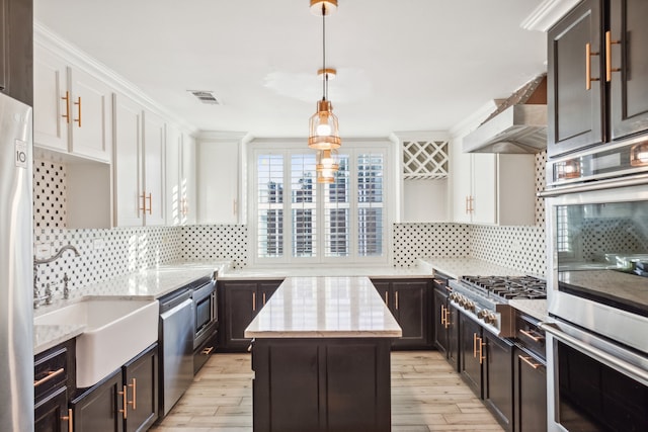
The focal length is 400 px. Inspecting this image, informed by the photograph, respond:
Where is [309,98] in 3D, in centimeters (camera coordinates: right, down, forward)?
(-12, -99, 338)

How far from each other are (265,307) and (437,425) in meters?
1.54

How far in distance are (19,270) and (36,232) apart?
5.76 ft

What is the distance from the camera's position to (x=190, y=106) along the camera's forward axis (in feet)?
12.0

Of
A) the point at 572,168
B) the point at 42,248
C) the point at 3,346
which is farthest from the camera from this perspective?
the point at 42,248

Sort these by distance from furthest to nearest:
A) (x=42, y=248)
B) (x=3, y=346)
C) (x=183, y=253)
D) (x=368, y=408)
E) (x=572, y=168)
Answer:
(x=183, y=253), (x=42, y=248), (x=368, y=408), (x=572, y=168), (x=3, y=346)

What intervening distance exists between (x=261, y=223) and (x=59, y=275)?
8.37ft

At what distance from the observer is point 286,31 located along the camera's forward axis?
86.7 inches

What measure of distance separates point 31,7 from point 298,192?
3889 millimetres

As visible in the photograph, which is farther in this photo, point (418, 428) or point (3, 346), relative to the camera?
point (418, 428)

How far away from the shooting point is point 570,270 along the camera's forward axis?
1.80 metres

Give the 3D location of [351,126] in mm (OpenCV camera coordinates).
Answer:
(310, -993, 4492)

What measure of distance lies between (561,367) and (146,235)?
3.77 metres

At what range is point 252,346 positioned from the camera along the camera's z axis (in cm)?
219

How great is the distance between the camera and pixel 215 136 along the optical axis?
4695 mm

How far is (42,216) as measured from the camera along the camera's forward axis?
264cm

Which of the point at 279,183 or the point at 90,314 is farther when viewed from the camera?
the point at 279,183

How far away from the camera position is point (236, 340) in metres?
4.40

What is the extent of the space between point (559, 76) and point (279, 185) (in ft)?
11.8

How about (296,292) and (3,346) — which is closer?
(3,346)

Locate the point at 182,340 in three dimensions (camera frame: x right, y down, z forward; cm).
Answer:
(-115, 101, 328)

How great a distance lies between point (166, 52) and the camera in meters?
2.47

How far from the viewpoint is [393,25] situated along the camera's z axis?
2.14 metres
